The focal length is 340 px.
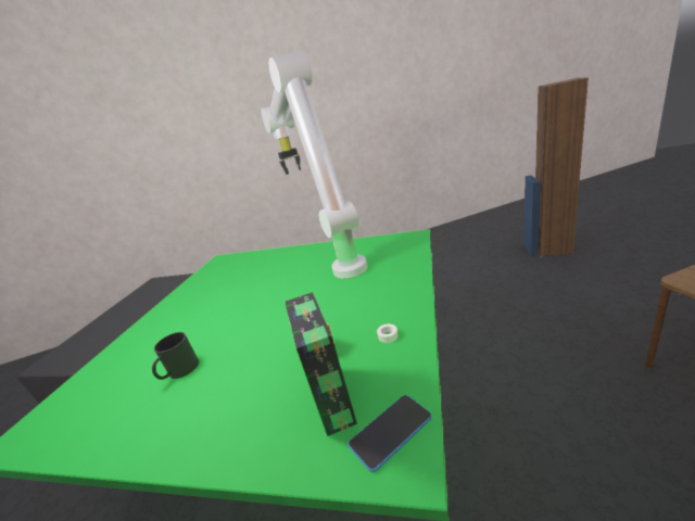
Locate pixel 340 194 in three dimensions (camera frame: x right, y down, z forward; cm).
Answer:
(-2.3, -21.4, 109.0)

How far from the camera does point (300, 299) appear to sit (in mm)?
670

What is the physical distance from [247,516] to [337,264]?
3.478 feet

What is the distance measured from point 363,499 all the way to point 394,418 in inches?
5.68

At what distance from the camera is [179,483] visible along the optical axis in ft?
1.978

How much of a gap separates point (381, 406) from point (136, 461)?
499mm

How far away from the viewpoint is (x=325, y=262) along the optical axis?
131.9 cm

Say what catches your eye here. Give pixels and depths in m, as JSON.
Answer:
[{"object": "box", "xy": [320, 363], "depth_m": 0.558}, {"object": "phone", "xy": [389, 432], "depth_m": 0.596}, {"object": "mug", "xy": [175, 357], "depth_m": 0.845}]

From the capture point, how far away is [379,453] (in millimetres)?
566

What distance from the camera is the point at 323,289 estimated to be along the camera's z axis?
112.8 cm

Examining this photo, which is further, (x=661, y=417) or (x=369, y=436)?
(x=661, y=417)

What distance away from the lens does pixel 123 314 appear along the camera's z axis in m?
1.731

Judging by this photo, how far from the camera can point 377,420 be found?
62.3 centimetres

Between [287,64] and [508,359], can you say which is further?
[508,359]

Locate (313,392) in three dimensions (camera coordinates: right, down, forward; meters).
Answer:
(-0.059, 0.227, 0.576)

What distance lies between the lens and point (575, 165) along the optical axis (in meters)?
2.219

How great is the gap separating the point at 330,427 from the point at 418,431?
0.159 metres

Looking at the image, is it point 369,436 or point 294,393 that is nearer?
point 369,436
